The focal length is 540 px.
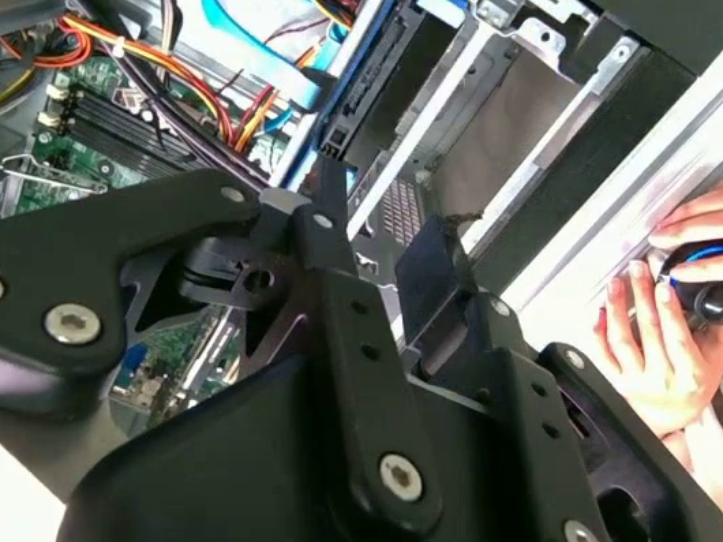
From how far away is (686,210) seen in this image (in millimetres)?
385

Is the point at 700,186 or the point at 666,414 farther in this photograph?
the point at 666,414

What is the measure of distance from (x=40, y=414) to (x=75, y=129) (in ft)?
1.094

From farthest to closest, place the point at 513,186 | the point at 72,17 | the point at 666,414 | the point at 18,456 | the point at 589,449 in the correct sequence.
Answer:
1. the point at 666,414
2. the point at 72,17
3. the point at 513,186
4. the point at 589,449
5. the point at 18,456

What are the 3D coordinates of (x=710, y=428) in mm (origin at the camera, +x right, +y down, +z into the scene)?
(323, 145, 518)

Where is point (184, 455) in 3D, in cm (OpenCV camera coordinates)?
(-2.0, 2.1, 6.1)

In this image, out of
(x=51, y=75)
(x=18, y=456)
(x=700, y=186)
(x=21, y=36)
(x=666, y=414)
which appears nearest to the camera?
(x=18, y=456)

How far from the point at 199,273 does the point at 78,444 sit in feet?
0.137

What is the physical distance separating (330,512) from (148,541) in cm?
2.1

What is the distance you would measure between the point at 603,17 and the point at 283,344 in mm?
151

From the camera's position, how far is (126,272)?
0.266 ft

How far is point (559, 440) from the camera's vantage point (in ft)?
0.280

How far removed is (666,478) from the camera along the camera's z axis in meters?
0.095

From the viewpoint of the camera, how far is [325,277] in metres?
0.093

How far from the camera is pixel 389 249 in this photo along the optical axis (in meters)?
0.272

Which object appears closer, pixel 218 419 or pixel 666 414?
pixel 218 419

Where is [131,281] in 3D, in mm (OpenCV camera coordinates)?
(-37, 2, 85)

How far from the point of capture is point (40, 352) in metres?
0.060

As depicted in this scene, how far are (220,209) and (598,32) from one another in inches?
5.65

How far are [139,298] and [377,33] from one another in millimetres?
147

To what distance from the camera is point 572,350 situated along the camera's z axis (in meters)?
0.122

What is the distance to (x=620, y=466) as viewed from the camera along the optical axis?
0.334 feet

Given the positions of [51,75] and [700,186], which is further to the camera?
[700,186]
